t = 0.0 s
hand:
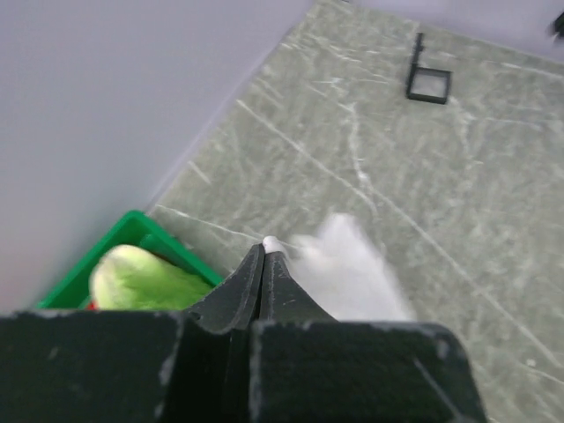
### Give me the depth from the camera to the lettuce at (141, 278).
16.0 inches.

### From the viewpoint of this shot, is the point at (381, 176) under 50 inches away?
Yes.

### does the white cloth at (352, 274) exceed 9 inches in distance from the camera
Yes.

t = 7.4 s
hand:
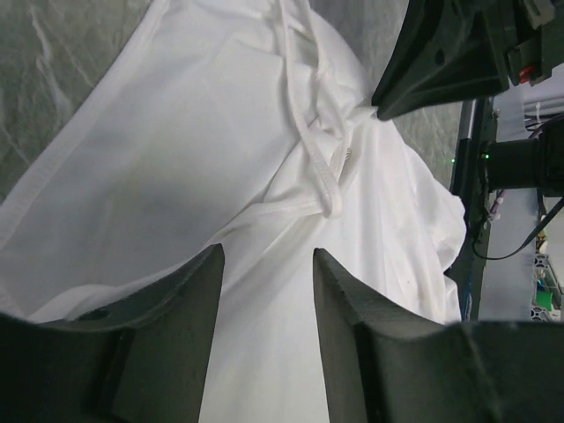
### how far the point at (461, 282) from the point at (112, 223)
16.0 inches.

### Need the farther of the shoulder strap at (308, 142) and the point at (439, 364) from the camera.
The shoulder strap at (308, 142).

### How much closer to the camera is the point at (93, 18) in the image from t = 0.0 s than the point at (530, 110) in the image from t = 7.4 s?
13.0 inches.

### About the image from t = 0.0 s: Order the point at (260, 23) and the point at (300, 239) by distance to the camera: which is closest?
The point at (300, 239).

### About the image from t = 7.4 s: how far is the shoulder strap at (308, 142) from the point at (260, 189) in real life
1.7 inches.

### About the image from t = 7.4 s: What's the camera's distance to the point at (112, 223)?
5.4 inches.

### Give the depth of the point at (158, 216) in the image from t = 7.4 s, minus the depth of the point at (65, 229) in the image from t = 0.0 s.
-11.5 inches.

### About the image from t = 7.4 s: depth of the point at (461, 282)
16.3 inches.

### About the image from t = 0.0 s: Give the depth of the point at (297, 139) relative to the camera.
23.3 inches.

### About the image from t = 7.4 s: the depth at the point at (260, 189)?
7.6 inches.

